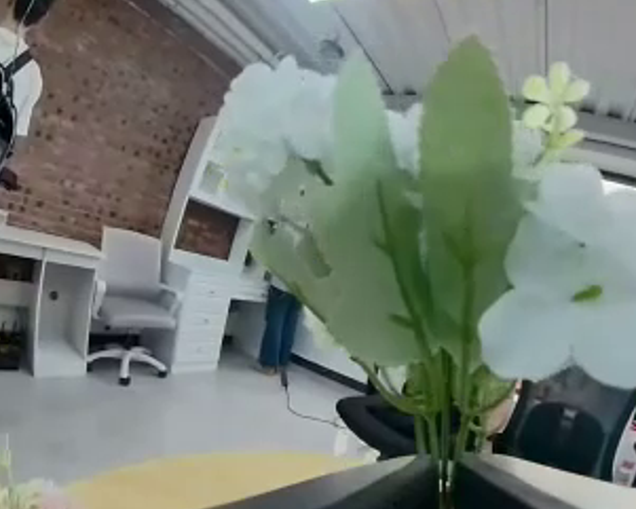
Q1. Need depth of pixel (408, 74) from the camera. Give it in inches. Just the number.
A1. 106.7

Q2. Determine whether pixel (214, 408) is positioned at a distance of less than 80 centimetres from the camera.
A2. no

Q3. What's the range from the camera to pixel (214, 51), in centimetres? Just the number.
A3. 265.6

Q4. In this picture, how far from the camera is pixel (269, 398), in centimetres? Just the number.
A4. 221.5

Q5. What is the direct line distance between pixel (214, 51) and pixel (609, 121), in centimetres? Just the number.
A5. 328.6

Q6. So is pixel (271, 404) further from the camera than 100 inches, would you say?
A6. no

